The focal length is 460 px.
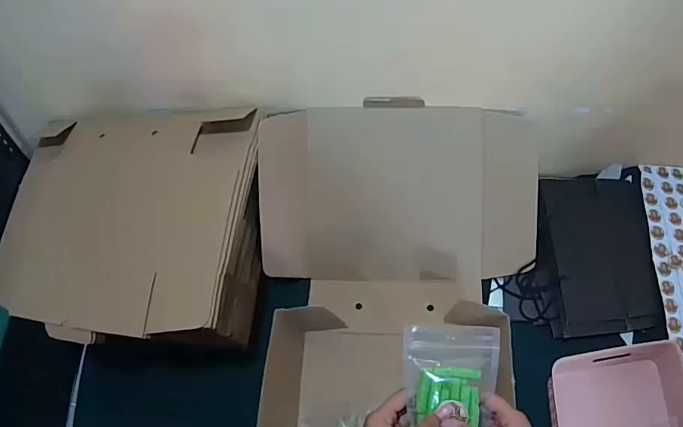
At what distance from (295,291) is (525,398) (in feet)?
1.427

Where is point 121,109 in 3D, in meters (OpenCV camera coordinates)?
(-0.425, -0.182, 0.790)

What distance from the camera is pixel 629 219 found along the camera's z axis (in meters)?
0.761

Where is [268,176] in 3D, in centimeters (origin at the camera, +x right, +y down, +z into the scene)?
(-12.6, -6.2, 79.3)

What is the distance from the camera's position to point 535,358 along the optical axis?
2.211 feet

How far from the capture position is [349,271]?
81.6cm

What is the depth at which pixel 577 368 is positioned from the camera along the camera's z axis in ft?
2.023

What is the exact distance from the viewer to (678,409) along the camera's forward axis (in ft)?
1.788

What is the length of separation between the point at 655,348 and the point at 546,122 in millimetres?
445

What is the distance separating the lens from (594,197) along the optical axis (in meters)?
0.806

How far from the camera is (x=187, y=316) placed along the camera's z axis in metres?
0.558

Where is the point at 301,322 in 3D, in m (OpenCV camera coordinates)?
(-0.070, 0.177, 0.741)

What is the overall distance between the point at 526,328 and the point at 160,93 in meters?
0.746

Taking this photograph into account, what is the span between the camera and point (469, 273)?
2.565 ft

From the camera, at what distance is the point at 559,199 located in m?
0.815
